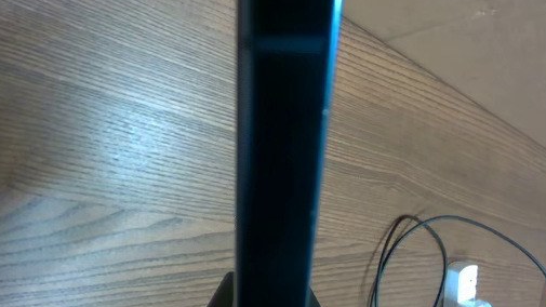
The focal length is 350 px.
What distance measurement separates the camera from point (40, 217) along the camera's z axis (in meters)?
0.253

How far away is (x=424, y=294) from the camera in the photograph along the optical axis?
0.564 meters

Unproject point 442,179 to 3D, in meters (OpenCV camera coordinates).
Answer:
(0.264, 0.042, 0.562)

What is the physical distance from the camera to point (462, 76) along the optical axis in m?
0.509

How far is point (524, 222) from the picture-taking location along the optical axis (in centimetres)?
75.2

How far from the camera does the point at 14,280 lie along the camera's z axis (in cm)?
24.6

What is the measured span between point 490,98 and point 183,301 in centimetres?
54.1

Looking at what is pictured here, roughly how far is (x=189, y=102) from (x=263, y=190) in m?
0.278

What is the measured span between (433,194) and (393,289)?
15.7 centimetres

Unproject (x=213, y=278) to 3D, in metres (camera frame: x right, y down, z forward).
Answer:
(-0.059, 0.125, 0.343)

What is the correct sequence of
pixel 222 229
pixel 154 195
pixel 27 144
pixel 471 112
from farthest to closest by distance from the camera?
1. pixel 471 112
2. pixel 222 229
3. pixel 154 195
4. pixel 27 144

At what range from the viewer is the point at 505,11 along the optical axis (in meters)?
0.351

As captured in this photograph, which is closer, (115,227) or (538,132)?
(115,227)

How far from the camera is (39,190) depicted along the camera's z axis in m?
0.252

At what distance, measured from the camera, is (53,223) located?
25.9 cm

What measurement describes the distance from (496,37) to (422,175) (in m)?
0.209

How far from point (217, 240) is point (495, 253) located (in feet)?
1.987

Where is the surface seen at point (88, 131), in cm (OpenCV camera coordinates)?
(-14.6, -1.7, 26.9)

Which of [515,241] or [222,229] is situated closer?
[222,229]

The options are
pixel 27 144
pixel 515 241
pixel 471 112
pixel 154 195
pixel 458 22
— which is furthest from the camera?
pixel 515 241

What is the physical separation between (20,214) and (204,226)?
152mm

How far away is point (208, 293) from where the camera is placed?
341 mm

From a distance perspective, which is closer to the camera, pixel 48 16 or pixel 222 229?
pixel 48 16
